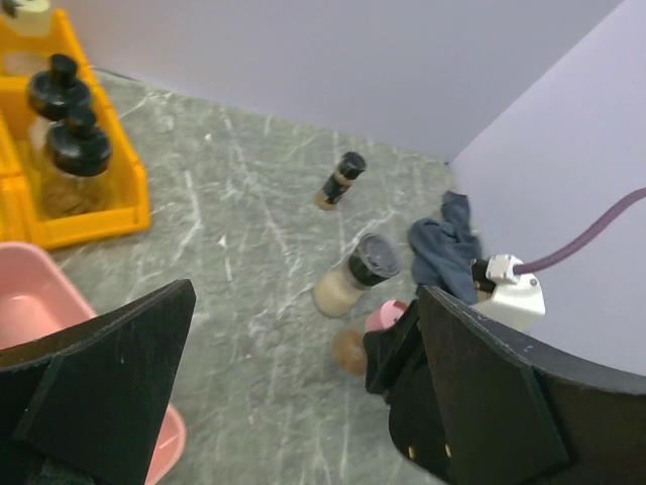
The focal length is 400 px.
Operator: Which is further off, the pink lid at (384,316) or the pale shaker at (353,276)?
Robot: pale shaker
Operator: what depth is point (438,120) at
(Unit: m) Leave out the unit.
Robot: 0.875
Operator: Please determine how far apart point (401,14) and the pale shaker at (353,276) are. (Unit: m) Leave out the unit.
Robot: 0.447
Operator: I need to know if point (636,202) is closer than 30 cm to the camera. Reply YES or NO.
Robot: NO.
